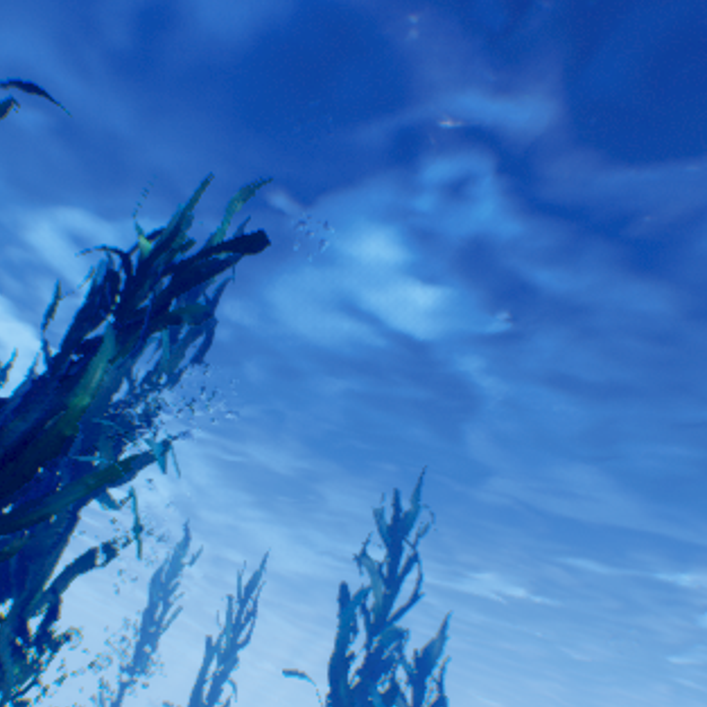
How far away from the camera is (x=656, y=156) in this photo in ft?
27.3

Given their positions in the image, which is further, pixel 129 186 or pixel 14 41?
pixel 129 186

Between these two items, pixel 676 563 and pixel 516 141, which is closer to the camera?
pixel 516 141

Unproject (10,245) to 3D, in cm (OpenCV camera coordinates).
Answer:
(-663, -204, 1351)

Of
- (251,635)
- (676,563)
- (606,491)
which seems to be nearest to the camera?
(606,491)

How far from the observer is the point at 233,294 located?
12.7 metres

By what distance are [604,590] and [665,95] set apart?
45.6 feet

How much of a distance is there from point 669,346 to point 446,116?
4.63 m

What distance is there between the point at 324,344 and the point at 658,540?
819cm

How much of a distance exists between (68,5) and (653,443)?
10787mm

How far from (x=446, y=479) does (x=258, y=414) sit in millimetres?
4408

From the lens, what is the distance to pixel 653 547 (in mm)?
15606

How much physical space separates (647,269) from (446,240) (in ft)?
8.21

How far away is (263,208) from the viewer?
10684mm

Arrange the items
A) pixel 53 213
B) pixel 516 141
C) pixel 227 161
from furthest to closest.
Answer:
1. pixel 53 213
2. pixel 227 161
3. pixel 516 141

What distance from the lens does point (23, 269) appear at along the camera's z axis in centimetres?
1411

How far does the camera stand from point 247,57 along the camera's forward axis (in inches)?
343

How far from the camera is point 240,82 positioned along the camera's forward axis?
902 cm

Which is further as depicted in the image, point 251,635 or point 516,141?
point 251,635

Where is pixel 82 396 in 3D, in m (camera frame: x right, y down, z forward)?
(-1.25, 0.21, 3.20)

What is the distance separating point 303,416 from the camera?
15602 millimetres

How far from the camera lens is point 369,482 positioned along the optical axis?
17335mm

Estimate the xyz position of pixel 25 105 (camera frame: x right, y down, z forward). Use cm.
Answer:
(-474, -352, 1035)
